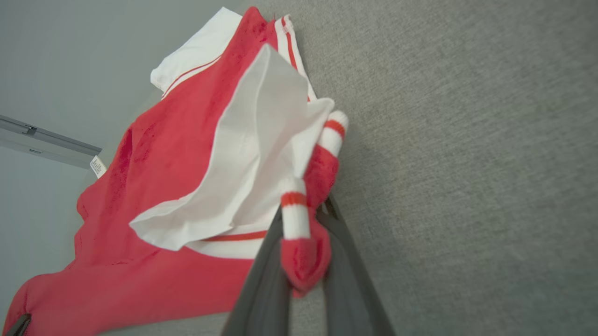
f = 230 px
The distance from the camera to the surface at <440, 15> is 120 millimeters.
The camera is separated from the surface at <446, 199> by 97 millimeters.
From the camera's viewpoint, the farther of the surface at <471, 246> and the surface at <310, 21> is the surface at <310, 21>.
